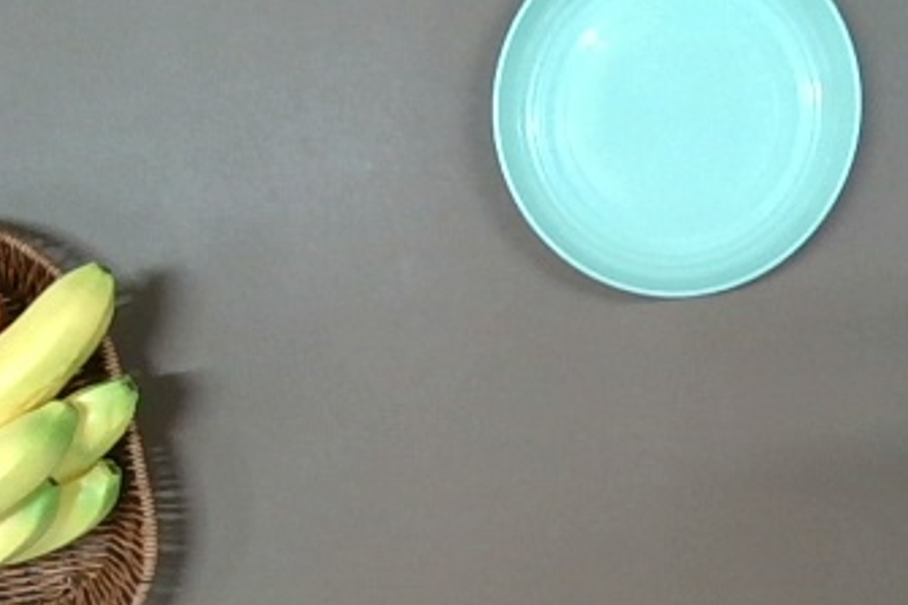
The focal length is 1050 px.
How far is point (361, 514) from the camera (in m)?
0.639
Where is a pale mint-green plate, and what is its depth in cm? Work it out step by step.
Position in the image: (676, 82)
Edge pixels: (494, 105), (860, 105)
Apparent size = 860 - 494 = 366 px
Real size ≈ 19.9 cm
Depth = focal length · real size / apparent size = 1050 · 19.9 / 366 = 57.1 cm
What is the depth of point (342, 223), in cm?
60.4
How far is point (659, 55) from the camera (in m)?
0.578
